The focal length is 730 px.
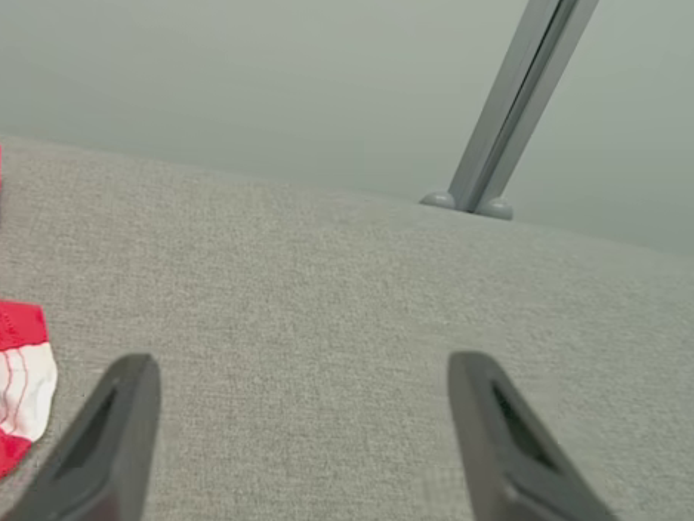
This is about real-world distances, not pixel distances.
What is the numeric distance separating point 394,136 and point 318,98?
87mm

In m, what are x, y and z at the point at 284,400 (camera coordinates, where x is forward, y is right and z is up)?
(0.268, -0.023, -0.052)

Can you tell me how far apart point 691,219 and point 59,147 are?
71.0cm

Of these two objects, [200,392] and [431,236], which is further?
[431,236]

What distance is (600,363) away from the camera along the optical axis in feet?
1.144

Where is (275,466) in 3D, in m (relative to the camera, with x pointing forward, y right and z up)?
(0.241, -0.024, -0.070)

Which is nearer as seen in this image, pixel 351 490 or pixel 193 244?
pixel 351 490

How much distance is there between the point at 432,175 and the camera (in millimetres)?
764

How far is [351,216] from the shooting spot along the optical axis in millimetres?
422

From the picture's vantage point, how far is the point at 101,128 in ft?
2.240

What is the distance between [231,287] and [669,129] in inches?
24.38

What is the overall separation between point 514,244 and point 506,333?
0.378 feet

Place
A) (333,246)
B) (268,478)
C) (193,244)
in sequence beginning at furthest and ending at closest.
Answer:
1. (333,246)
2. (193,244)
3. (268,478)

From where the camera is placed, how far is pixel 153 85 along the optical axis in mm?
668

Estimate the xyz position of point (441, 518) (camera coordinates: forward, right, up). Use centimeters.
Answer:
(24.2, 3.2, -8.8)

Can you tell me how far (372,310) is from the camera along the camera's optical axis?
1.094 ft

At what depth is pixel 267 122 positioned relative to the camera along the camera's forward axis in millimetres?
704

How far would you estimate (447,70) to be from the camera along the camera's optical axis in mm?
701

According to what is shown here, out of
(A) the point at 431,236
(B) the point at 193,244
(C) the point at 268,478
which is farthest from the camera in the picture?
(A) the point at 431,236

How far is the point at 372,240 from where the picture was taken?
402 millimetres

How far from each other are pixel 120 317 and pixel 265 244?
0.321ft

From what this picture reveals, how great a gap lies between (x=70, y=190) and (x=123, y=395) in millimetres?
295
